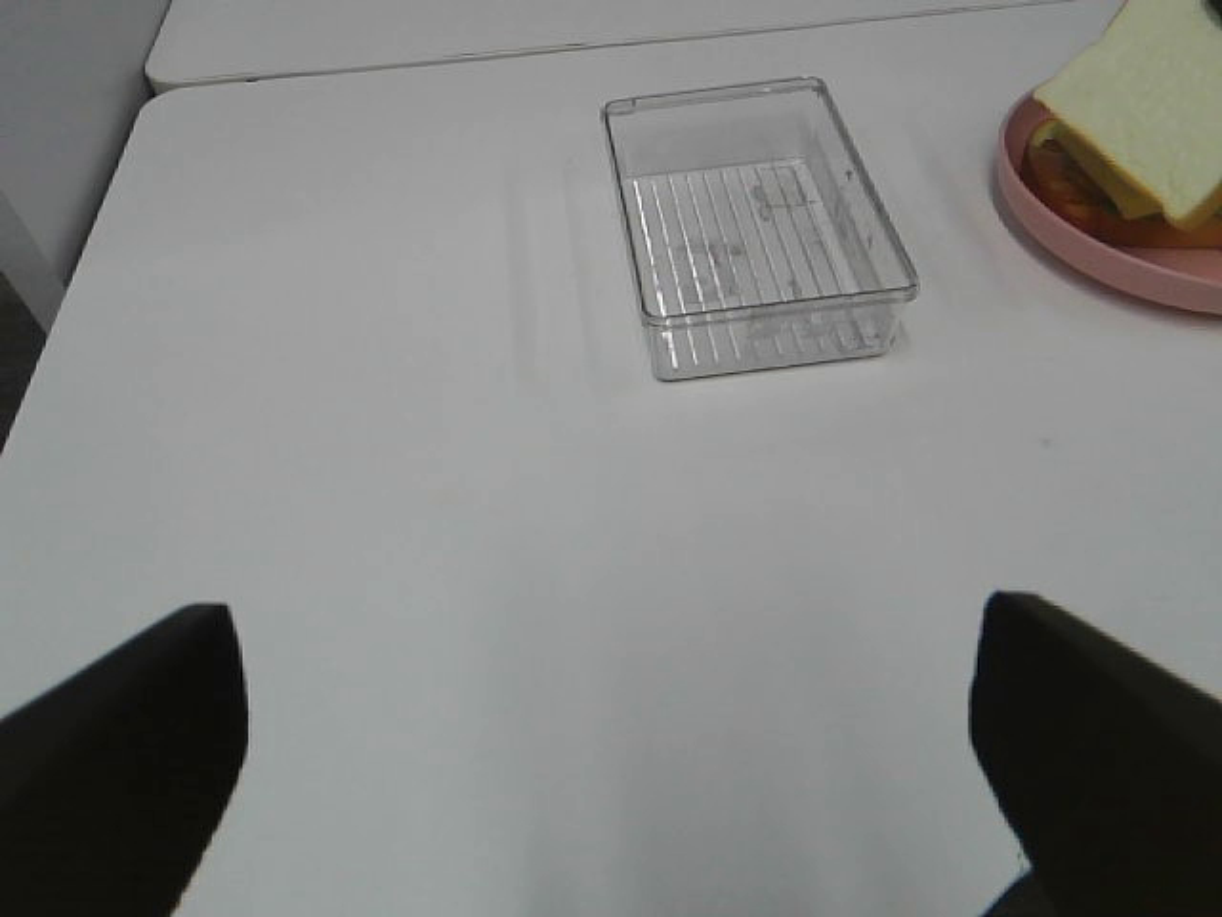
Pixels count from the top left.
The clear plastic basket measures 14.1 cm across.
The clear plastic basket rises 4.5 cm from the table.
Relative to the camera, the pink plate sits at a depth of 47.1 cm.
